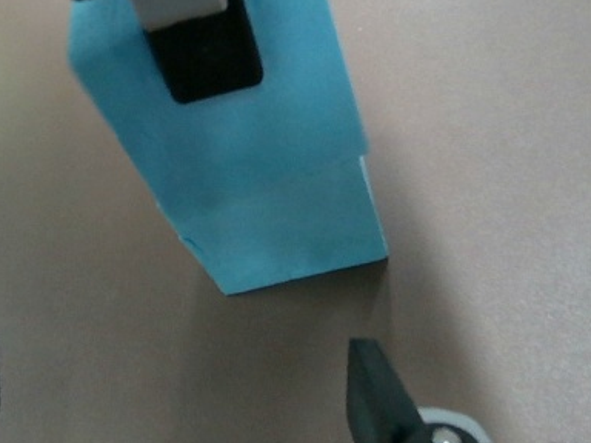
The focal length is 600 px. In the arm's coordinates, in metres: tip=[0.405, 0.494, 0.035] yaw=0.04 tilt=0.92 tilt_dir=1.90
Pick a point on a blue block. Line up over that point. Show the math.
Blue block: at (256, 174)
Spot straight below the gripper: (234, 403)
Error right in the image ~ 0.031 m
Error up in the image ~ 0.041 m
Image right, in the arm's axes = (cos(yaw), sin(yaw)) = (cos(0.04), sin(0.04)) = (0.999, 0.040)
Image up, in the arm's axes = (-sin(yaw), cos(yaw)) = (-0.040, 0.999)
Move = error right * image right + error up * image up = 0.031 * (0.999, 0.040) + 0.041 * (-0.040, 0.999) = (0.029, 0.042) m
New position = tip + move = (0.405, 0.494) + (0.029, 0.042) = (0.434, 0.536) m
Distance to move = sqrt(0.029**2 + 0.042**2) = 0.051 m
Lined up before moving (within 0.02 m)? 0.051 >= 0.02, so no
